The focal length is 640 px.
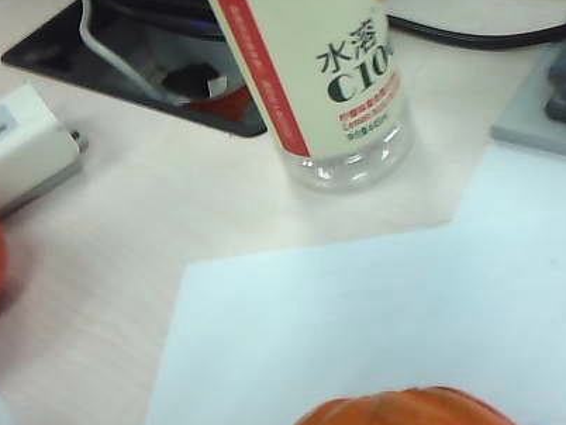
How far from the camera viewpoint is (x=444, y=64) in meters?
0.322

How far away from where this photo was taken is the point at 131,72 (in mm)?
411

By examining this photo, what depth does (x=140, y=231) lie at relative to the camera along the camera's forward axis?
12.20 inches

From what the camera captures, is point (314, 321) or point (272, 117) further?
point (272, 117)

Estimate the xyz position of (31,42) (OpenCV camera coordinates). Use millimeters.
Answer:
(-185, -126, 488)

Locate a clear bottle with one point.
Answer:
[299,20]

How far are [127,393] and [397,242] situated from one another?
118 millimetres

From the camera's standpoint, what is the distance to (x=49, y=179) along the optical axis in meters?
0.350

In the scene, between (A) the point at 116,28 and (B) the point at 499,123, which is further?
(A) the point at 116,28

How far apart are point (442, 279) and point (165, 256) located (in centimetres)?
12.5

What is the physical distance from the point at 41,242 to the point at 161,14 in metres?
0.205

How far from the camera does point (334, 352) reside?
231 millimetres

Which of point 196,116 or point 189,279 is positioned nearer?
point 189,279

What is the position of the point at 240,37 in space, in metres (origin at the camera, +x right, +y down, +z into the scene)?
(-0.016, -0.065, 0.236)

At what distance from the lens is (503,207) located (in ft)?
0.815

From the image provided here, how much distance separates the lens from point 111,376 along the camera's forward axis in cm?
25.8

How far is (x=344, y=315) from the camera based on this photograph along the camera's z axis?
0.240m

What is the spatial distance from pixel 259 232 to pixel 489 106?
0.397 ft
